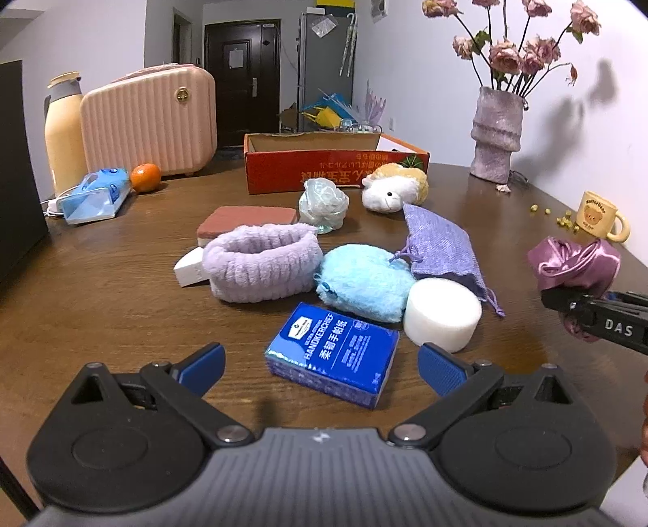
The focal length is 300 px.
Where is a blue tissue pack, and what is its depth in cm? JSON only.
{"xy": [332, 355], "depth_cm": 17.9}
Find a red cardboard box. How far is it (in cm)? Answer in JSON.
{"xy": [324, 162], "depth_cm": 47.3}
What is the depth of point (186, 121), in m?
0.507
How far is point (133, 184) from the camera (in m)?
0.482
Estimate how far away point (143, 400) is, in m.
0.082
